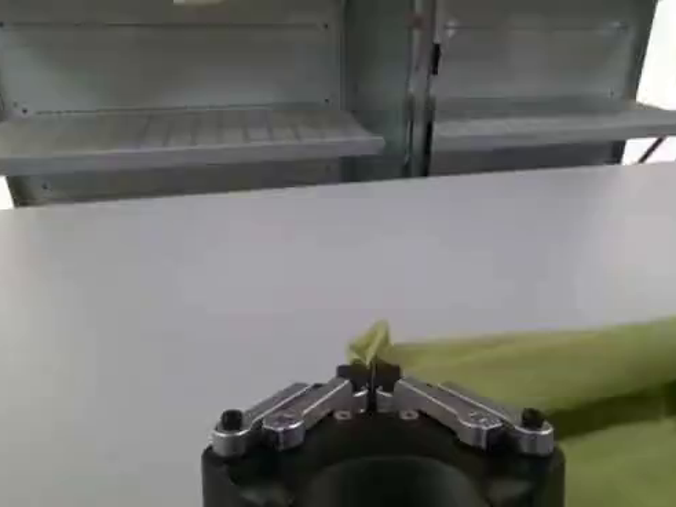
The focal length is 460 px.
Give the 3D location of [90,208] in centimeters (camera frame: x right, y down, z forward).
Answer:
(-26.6, -4.8, 48.8)

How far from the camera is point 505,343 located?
257 mm

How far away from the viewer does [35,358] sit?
27.6 cm

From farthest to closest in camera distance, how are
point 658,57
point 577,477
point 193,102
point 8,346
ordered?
point 658,57
point 193,102
point 8,346
point 577,477

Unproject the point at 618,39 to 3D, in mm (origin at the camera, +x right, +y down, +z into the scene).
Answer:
(908, -691, 1459)

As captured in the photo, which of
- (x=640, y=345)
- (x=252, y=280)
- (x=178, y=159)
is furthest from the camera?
(x=178, y=159)

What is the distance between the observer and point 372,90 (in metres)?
1.093

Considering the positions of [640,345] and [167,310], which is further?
[167,310]

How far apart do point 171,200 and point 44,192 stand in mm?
945

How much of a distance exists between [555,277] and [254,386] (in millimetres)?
260

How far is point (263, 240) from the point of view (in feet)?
1.391

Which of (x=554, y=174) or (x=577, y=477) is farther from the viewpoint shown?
(x=554, y=174)

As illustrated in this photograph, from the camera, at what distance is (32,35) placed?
1106 millimetres

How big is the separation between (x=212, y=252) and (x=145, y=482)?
22.6 centimetres

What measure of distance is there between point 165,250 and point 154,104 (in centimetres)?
98.7

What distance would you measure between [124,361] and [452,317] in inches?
8.53

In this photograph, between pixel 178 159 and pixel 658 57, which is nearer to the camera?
pixel 178 159

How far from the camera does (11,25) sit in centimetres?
108.9

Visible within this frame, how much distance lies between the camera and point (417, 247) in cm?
41.7

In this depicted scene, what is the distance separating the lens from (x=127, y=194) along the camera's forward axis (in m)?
1.281

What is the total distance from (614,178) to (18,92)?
1336mm

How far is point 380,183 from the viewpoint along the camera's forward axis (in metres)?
0.569

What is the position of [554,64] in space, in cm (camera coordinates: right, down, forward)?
(69.1, -60.5, 144.6)
